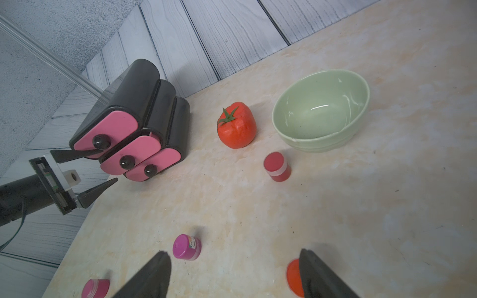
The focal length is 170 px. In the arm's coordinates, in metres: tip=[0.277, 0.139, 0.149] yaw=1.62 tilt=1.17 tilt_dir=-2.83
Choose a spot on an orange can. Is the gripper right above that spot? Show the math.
Orange can: at (293, 279)
Where the gripper would land: (291, 269)
Error right in the image ≈ 0.001 m
Error up in the image ≈ -0.007 m
Image right, in the arm's axes = (cos(yaw), sin(yaw)) = (cos(1.62), sin(1.62)) = (-0.049, 0.999)
Image up, in the arm's axes = (-sin(yaw), cos(yaw)) = (-0.999, -0.049)
Move = error right * image right + error up * image up = 0.001 * (-0.049, 0.999) + (-0.007) * (-0.999, -0.049) = (0.007, 0.001) m
New position = tip + move = (0.277, 0.139) + (0.007, 0.001) = (0.284, 0.140) m
Length of the move = sqrt(0.007^2 + 0.001^2) = 0.007 m
Lined up (within 0.02 m)? 0.007 < 0.02, so yes
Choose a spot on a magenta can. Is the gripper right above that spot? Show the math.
Magenta can: at (187, 248)
Where the gripper would land: (291, 269)
Error right in the image ≈ -0.151 m
Error up in the image ≈ 0.030 m
Image right, in the arm's axes = (cos(yaw), sin(yaw)) = (cos(1.62), sin(1.62)) = (-0.049, 0.999)
Image up, in the arm's axes = (-sin(yaw), cos(yaw)) = (-0.999, -0.049)
Move = error right * image right + error up * image up = -0.151 * (-0.049, 0.999) + 0.030 * (-0.999, -0.049) = (-0.023, -0.152) m
New position = tip + move = (0.277, 0.139) + (-0.023, -0.152) = (0.254, -0.013) m
Length of the move = sqrt((-0.023)^2 + (-0.152)^2) = 0.154 m
Lined up (within 0.02 m)? 0.154 >= 0.02, so no
